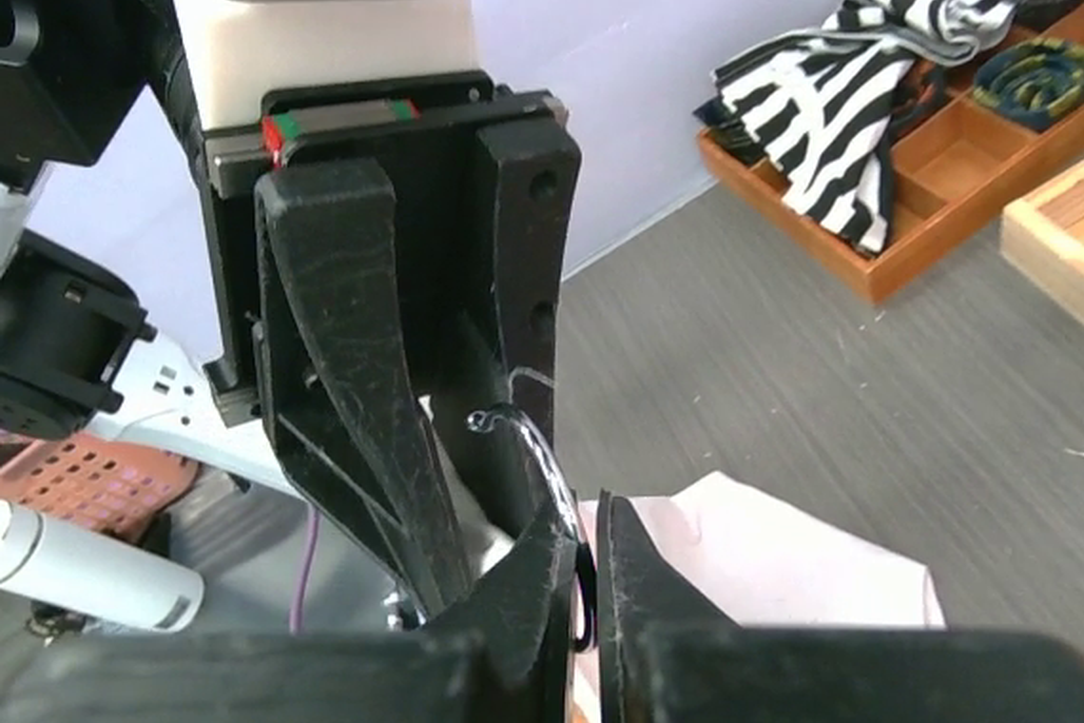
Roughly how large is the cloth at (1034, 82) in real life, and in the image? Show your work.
Real span ≈ 8.3 cm
Edge pixels: (995, 111), (1083, 47)
Apparent span = √((1083 − 995)² + (111 − 47)²) = 109 px
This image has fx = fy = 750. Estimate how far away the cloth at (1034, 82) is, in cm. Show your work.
Depth = focal length × real span ÷ apparent span = 750 × 8.3 ÷ 109 = 57.1 cm
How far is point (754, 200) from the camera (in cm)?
71.8
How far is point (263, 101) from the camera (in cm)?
14.3
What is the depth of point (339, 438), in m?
0.190
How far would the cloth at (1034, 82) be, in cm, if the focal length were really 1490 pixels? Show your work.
Depth = focal length × real span ÷ apparent span = 1490 × 8.3 ÷ 109 = 113.5 cm
